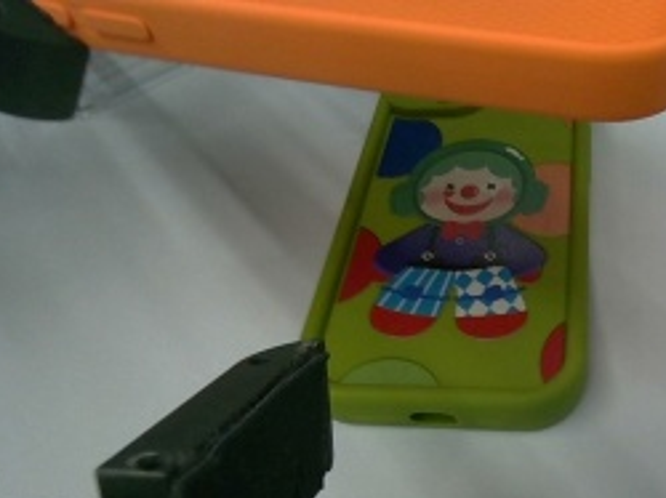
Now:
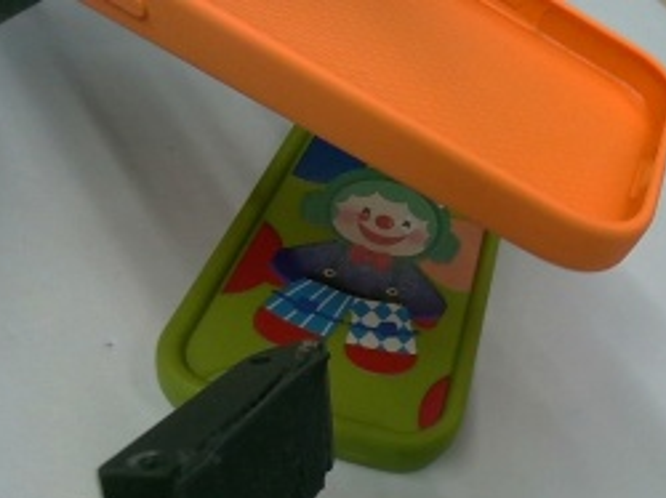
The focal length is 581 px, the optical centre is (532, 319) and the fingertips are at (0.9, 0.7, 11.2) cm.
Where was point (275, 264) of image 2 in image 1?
[378, 263]
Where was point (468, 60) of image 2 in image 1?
out of view
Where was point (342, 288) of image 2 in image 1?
[442, 267]
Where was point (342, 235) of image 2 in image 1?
[432, 217]
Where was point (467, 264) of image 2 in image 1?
[560, 207]
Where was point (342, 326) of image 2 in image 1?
[449, 302]
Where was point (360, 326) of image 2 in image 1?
[466, 297]
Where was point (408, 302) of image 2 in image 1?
[508, 261]
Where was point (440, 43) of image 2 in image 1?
out of view
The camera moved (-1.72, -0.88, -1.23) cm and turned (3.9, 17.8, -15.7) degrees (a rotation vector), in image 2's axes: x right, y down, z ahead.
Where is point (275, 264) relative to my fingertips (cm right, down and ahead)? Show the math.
Same point in image 1: (378, 263)
Lens distortion: small
Corrected for the turn = (378, 263) rotated by (-3.9, -17.8, 15.7) degrees = (184, 226)
Shift in x = 184 - 275 = -91 px
Pixels from centre = 184 - 532 = -348 px
Depth = (focal length * move right - pixels from centre * move ahead) / shift = (581 * (-1.72) - (-348) * (-1.23)) / (-91) = (-999.32 - 428.04) / (-91) = -1427.36 / (-91) = 15.7 cm
Right of the camera = (x - centre x) * depth / focal length = (275 - 532) * 15.7 / 581 = -6.9 cm
Down from the camera = (y - centre y) * depth / focal length = (264 - 319) * 15.7 / 581 = -1.5 cm
Offset = (right, down, depth) - fingertips = (-6.9, -1.5, 15.7) - (0.9, 0.7, 11.2) = (-7.8, -2.2, 4.5) cm
Would closing now pinch that exact spot? no
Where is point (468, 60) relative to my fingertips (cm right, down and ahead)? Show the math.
Same point in image 1: out of view, so can't triangulate
Depth by eye: about 12.6 cm
Right of the camera = (x - centre x) * depth / focal length = (468 - 532) * 12.6 / 581 = -1.4 cm
Down from the camera = (y - centre y) * depth / focal length = (60 - 319) * 12.6 / 581 = -5.6 cm
Offset = (right, down, depth) - fingertips = (-1.4, -5.6, 12.6) - (0.9, 0.7, 11.2) = (-2.3, -6.3, 1.4) cm
Would closing now pinch that exact spot? no
